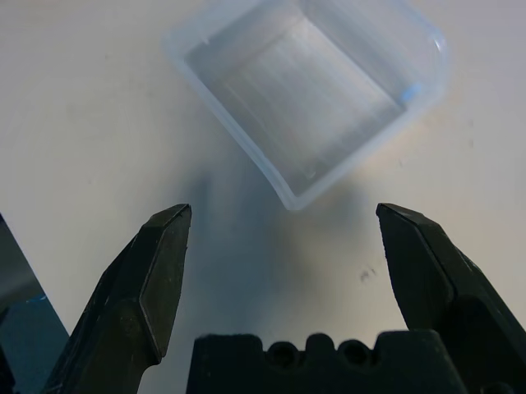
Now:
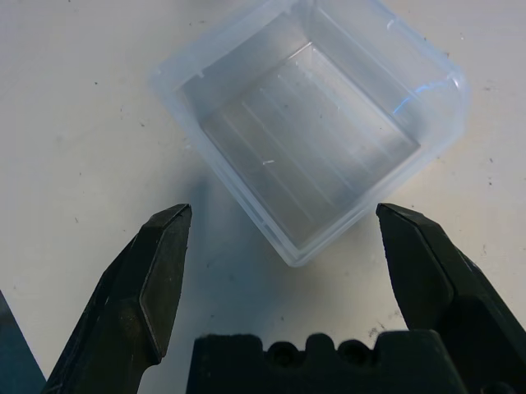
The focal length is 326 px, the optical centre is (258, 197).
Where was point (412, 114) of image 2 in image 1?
[399, 81]
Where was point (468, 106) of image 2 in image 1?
[449, 73]
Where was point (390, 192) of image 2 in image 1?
[378, 151]
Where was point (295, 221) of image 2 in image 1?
[293, 177]
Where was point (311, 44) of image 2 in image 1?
[306, 19]
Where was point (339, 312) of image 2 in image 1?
[333, 255]
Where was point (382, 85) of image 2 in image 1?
[372, 55]
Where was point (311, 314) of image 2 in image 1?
[308, 258]
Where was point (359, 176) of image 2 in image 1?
[351, 137]
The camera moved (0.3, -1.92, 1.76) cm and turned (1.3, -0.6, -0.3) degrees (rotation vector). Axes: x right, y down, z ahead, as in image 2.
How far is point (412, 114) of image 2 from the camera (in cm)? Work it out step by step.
Match in image 1: (399, 81)
Lens distortion: small
Corrected for the turn = (399, 81) rotated by (-1.3, 0.6, 0.3) degrees = (403, 90)
Shift in y = 90 - 114 = -24 px
Pixels from centre = 90 - 197 = -107 px
Depth = (focal length * move down - pixels from centre * move ahead) / shift = (326 * (-1.92) - (-107) * 1.76) / (-24) = (-625.92 - (-188.32)) / (-24) = -437.6 / (-24) = 18.2 cm
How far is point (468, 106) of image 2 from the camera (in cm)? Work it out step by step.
Match in image 1: (449, 73)
Lens distortion: small
Corrected for the turn = (449, 73) rotated by (-1.3, 0.6, 0.3) degrees = (453, 82)
Shift in y = 82 - 106 = -24 px
Pixels from centre = 82 - 197 = -115 px
Depth = (focal length * move down - pixels from centre * move ahead) / shift = (326 * (-1.92) - (-115) * 1.76) / (-24) = (-625.92 - (-202.4)) / (-24) = -423.52 / (-24) = 17.6 cm
